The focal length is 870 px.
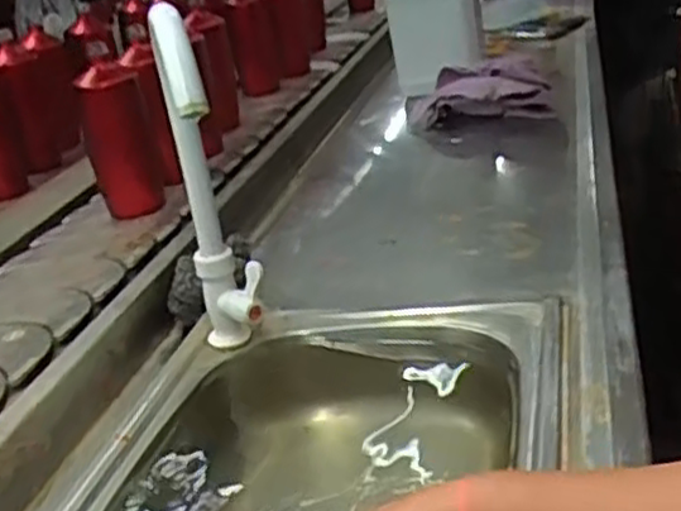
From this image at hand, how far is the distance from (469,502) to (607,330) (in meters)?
0.323

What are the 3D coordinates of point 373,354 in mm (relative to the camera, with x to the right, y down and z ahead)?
(31, 93, 820)

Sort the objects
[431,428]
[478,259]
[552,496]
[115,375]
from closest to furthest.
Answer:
1. [552,496]
2. [431,428]
3. [115,375]
4. [478,259]

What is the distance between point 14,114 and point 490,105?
0.732 meters

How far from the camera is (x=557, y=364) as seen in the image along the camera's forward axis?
68.9cm

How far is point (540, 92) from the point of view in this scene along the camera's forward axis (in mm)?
1364

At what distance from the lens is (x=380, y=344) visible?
813 mm

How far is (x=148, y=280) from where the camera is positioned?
0.910 m

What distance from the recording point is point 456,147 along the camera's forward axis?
1386mm

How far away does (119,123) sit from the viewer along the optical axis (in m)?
1.162

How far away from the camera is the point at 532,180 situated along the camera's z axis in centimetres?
108.6

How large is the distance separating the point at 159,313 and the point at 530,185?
475 mm

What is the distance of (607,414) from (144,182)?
2.453ft

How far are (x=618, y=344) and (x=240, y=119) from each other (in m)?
1.057

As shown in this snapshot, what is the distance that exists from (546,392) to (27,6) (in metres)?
2.211

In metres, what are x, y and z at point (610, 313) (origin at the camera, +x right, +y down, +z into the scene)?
(0.231, 0.049, 0.737)

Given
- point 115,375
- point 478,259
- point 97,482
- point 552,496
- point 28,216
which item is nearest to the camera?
point 552,496

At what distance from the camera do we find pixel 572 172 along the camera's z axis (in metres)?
1.088

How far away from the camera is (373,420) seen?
76.5 centimetres

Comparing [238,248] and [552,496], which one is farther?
[238,248]

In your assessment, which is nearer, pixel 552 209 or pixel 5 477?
pixel 5 477

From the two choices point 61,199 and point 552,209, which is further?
point 61,199

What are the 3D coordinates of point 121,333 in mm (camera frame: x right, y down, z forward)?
(-209, 75, 846)
